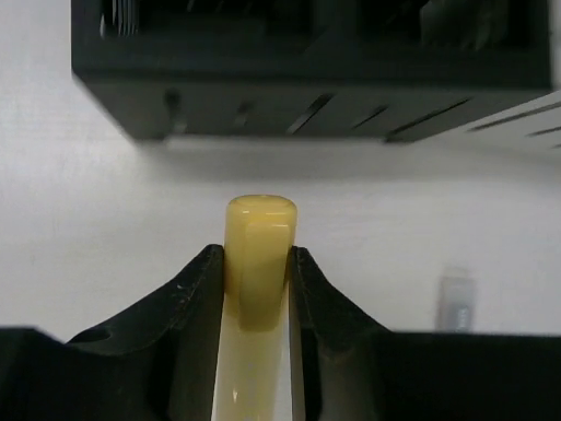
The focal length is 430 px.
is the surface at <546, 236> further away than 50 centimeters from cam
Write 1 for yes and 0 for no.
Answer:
0
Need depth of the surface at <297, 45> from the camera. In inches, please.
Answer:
6.2 inches
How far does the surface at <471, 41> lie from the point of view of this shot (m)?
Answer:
0.207 meters
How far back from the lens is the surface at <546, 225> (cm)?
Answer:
32.4 centimeters
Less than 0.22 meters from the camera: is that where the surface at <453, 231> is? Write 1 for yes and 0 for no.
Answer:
0
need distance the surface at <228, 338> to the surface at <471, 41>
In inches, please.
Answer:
7.0 inches
